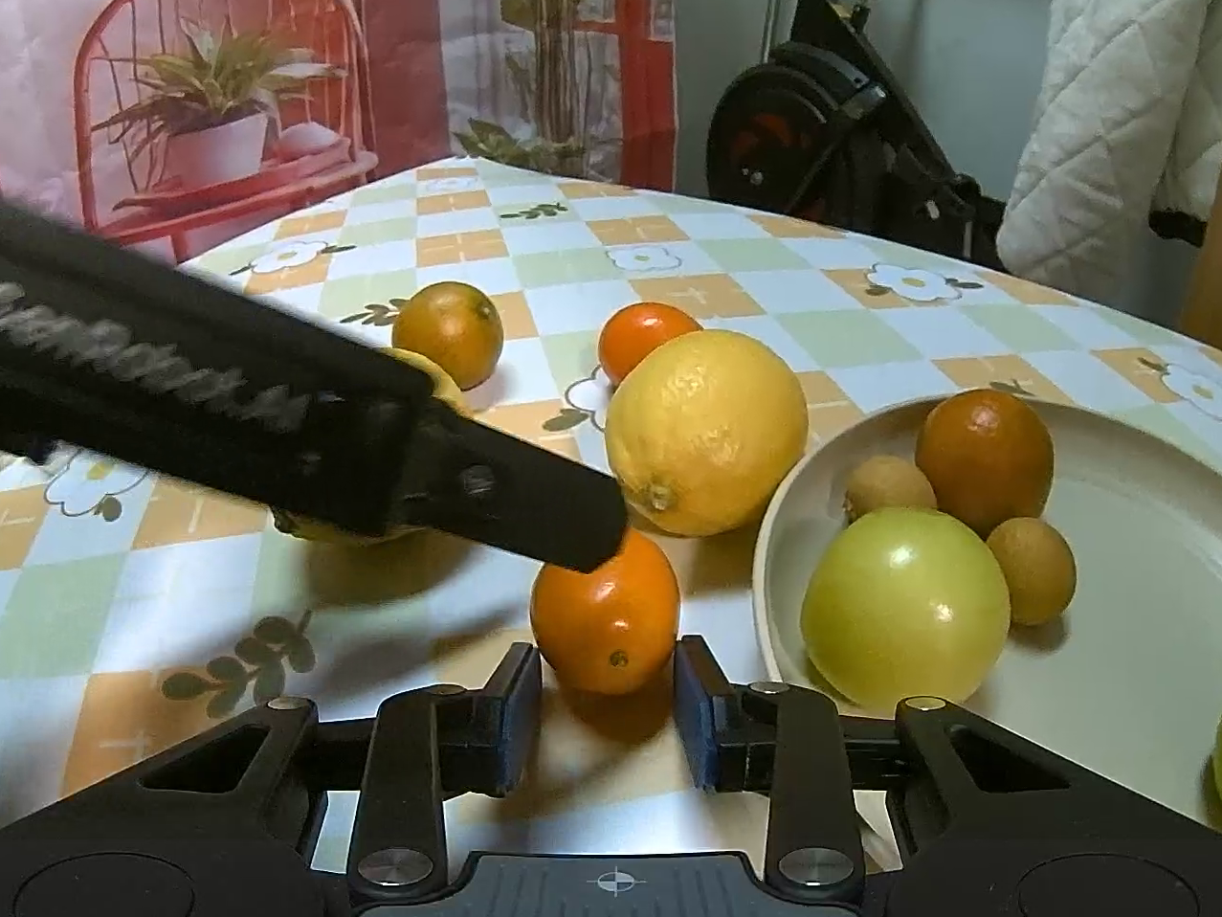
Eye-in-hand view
[request] How far into the scene is the big yellow lemon, counting from the camera, in cm? Number only.
[reply] 18.3
[request] Which one's further back, the big yellow-green apple or the round beige plate?
[reply] round beige plate
[request] Does the big yellow lemon measure wider than 3.1 centimeters across? True or false?
[reply] true
